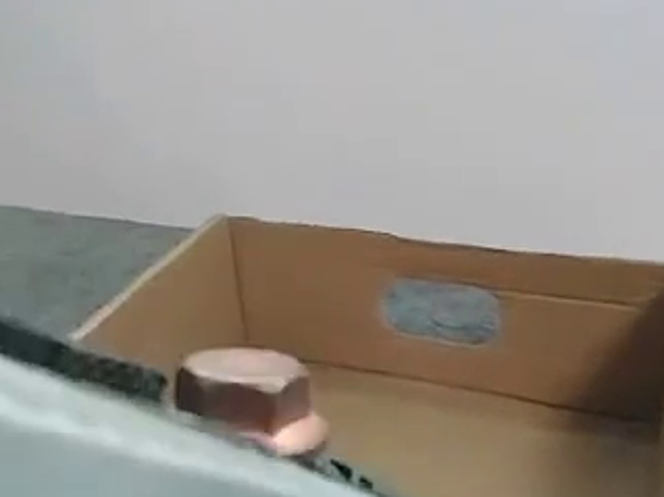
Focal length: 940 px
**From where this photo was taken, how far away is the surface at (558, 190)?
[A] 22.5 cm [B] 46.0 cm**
B

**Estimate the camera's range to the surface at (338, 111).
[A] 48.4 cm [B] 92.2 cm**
A

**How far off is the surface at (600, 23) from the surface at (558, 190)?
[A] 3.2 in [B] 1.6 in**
A

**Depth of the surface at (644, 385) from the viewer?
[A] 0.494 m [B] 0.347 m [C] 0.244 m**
B

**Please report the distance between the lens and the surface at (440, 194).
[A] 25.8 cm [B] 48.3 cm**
B

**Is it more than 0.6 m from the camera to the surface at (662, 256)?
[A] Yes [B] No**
B

